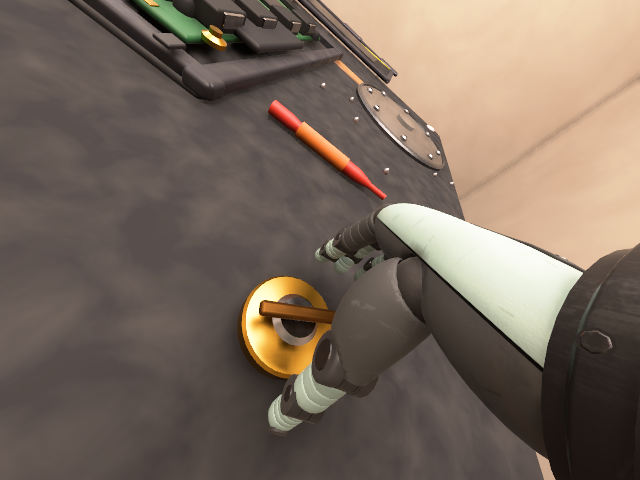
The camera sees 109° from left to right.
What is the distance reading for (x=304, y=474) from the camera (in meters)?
0.14

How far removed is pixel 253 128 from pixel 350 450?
1.157 feet

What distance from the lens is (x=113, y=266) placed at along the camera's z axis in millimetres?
146

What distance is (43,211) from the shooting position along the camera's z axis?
0.466ft

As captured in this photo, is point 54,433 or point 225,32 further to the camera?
point 225,32

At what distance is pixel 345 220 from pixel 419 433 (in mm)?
231

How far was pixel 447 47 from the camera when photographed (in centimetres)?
142.8

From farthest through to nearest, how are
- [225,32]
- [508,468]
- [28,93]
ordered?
[225,32]
[508,468]
[28,93]

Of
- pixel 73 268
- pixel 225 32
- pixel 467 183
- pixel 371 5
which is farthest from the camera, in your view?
pixel 467 183

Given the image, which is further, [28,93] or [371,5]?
[371,5]

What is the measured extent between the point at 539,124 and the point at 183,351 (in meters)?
2.25

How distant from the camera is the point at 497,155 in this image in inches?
67.51

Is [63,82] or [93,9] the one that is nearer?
[63,82]

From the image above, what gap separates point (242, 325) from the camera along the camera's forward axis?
147 millimetres

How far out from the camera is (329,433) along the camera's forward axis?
162mm

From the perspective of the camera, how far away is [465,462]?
8.28 inches

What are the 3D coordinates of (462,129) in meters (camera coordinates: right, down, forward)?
(1.036, -0.803, 1.674)

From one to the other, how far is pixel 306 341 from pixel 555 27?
210.3 cm

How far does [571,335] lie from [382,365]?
5.4cm

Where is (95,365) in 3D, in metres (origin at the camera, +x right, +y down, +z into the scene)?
(-0.117, 0.065, 0.120)

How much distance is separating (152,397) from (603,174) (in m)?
1.85

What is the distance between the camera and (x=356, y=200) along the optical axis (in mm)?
358

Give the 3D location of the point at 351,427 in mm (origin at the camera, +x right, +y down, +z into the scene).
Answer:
(24, 140, 173)
